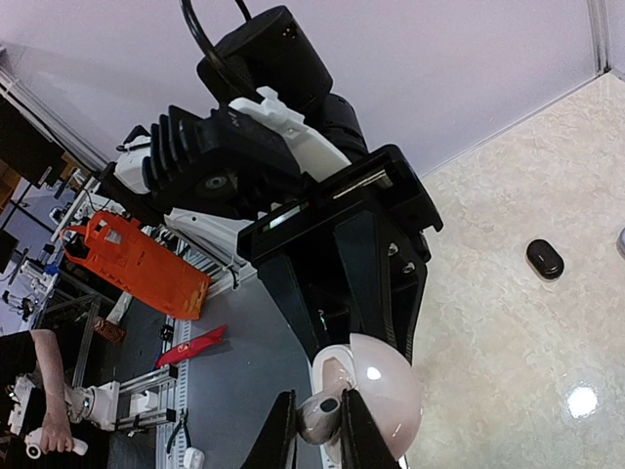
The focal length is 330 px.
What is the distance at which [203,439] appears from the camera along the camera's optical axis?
563mm

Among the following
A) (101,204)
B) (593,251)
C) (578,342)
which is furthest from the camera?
(101,204)

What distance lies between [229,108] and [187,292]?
75.3 centimetres

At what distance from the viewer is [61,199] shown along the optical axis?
3309 millimetres

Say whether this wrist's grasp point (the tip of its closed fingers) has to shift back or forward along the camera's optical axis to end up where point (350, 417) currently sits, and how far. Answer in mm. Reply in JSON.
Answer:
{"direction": "back", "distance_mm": 18}

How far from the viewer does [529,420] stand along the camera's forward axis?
0.304 meters

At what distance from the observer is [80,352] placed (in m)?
2.609

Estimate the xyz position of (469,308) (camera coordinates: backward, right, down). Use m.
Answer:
(-0.438, 0.224, 0.108)

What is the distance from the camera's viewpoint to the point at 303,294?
146 millimetres

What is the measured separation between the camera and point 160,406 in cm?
68.5

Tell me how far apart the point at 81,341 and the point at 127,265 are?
3084mm

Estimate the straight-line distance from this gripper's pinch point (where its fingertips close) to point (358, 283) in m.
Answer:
0.052

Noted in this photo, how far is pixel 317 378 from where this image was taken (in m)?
0.117

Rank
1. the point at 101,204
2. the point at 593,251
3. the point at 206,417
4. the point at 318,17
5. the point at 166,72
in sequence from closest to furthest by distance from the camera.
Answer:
the point at 593,251, the point at 318,17, the point at 166,72, the point at 206,417, the point at 101,204

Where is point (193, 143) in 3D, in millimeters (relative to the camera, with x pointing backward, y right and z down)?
(-88, -34, -26)

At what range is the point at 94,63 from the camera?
42.4cm

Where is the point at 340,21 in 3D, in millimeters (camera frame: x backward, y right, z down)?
(-444, 41, -326)

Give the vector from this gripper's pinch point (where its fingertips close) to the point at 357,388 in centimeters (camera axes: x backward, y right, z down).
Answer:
(-0.6, 1.3, -0.3)

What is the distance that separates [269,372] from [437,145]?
1.802 feet

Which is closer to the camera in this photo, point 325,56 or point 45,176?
point 325,56

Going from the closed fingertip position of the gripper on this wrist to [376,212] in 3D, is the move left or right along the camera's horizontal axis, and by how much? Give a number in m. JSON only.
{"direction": "right", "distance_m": 0.025}

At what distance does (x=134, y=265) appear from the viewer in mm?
671

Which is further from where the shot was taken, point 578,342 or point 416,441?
point 416,441

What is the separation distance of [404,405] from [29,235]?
4.359m

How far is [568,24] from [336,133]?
0.670 metres

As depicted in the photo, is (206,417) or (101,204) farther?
(101,204)

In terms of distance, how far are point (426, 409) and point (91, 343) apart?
3.509 m
